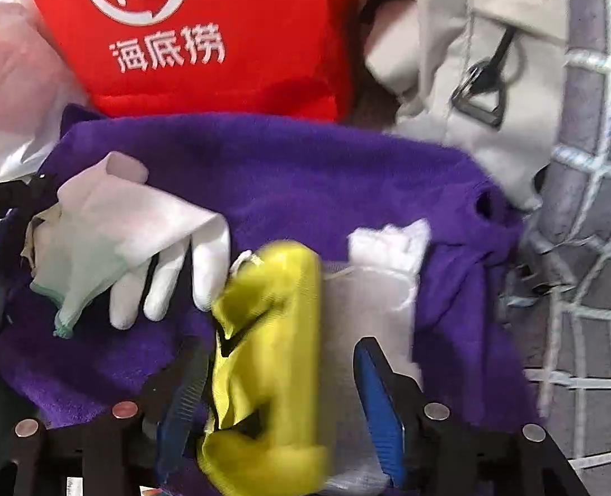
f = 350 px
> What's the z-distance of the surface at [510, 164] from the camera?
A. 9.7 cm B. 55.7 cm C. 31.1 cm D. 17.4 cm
D.
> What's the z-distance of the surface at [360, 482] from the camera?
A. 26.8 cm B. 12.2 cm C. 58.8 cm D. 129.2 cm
B.
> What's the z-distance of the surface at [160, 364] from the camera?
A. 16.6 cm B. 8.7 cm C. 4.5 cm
A.
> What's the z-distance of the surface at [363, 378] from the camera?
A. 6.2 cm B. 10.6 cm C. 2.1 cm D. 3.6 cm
B.
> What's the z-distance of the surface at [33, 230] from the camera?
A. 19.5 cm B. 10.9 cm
A.
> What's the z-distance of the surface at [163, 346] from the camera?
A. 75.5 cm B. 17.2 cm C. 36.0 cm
B.
